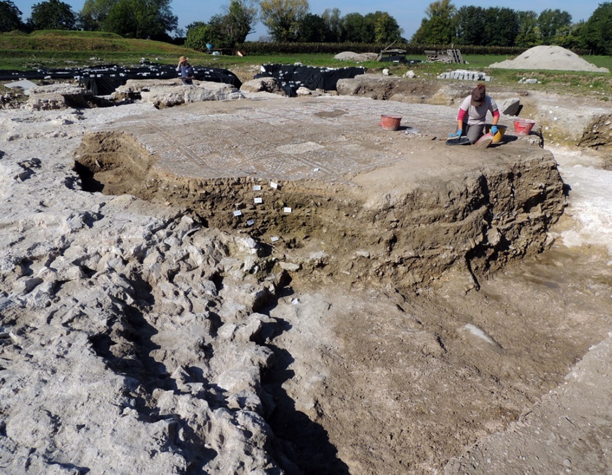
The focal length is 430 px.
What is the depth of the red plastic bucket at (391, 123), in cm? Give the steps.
Opposite edges: (379, 123), (400, 123)
Real span ≈ 31.3 cm
Span in the image = 400 - 379 = 21 px
Depth = focal length × real span / span in the image = 430 × 31.3 / 21 = 640.9 cm
